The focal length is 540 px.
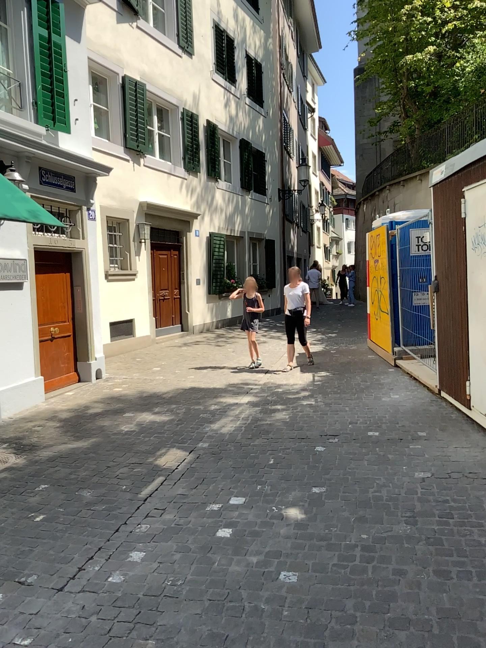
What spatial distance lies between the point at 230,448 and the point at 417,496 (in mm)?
1747

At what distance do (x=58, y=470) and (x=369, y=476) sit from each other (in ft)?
8.01

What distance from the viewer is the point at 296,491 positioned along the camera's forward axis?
3.77m

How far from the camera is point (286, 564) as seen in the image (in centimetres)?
285

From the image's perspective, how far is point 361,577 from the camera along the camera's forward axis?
269 centimetres

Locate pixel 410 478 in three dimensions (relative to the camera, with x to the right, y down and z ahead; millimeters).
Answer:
(1187, 1118, 3865)

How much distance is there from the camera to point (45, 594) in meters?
2.71

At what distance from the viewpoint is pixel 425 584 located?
2590 mm

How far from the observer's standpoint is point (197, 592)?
8.70 feet

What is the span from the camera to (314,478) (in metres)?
3.97

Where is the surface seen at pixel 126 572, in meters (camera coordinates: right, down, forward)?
(-0.62, 1.33, 2.87)

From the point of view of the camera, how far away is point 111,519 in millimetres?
3496

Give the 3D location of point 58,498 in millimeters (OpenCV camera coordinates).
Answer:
(-1316, 1251, 3828)

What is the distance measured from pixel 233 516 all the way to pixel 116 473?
1252 mm

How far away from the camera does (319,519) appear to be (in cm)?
333
